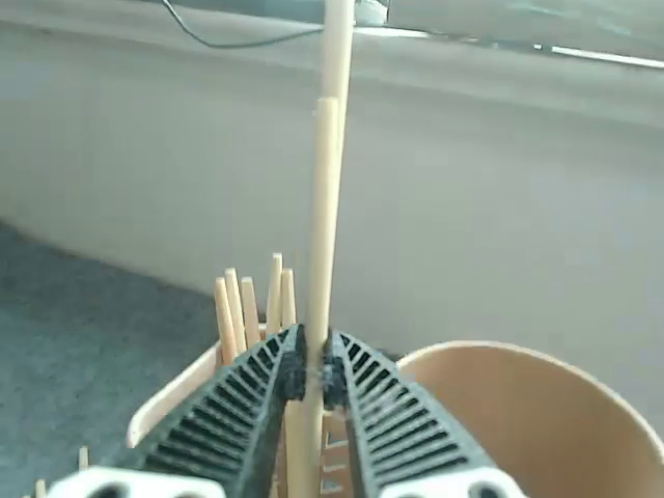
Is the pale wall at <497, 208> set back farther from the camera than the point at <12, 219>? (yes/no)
no
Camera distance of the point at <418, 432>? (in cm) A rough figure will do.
9
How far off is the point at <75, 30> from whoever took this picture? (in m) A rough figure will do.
0.42
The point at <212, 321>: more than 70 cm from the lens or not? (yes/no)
no
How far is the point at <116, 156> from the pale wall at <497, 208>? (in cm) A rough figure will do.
37
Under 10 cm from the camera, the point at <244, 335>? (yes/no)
no
